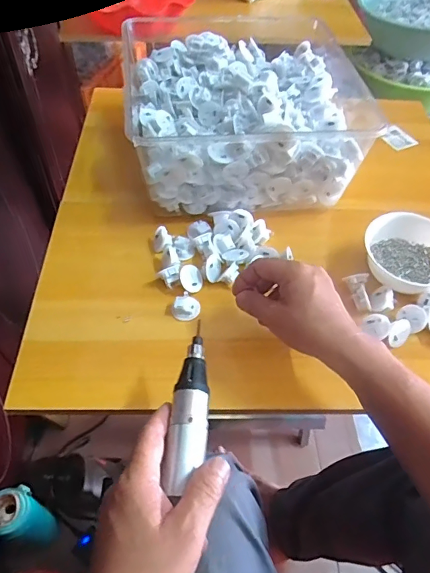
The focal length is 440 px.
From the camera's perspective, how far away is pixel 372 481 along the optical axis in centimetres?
50.8

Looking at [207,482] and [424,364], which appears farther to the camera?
[424,364]

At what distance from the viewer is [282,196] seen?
585 mm

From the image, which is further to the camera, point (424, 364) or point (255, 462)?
point (255, 462)

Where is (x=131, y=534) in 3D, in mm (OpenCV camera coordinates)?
(-52, 156, 278)

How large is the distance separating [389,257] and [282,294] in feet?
0.71

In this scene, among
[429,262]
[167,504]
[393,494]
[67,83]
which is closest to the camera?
[167,504]

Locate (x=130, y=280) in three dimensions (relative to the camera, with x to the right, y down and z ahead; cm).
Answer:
(-10.2, -0.8, 53.6)

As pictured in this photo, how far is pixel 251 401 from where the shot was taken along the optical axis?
0.47m

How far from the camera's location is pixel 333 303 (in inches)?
15.65

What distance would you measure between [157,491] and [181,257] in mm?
308

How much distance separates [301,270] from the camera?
40.7 centimetres

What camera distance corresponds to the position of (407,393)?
1.137 feet

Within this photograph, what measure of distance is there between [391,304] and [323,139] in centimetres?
21.4

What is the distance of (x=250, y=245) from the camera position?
0.55 m

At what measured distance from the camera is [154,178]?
0.53 m

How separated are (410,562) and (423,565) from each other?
17 millimetres

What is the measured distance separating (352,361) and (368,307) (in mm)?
154

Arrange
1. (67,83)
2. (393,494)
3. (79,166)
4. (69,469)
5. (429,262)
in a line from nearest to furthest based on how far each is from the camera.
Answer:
(393,494)
(429,262)
(79,166)
(69,469)
(67,83)

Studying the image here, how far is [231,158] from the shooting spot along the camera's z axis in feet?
1.68

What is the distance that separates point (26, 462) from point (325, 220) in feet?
2.24

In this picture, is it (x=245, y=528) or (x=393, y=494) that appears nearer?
(x=245, y=528)

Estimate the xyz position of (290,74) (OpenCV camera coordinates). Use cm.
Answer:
(10.8, -30.5, 63.9)
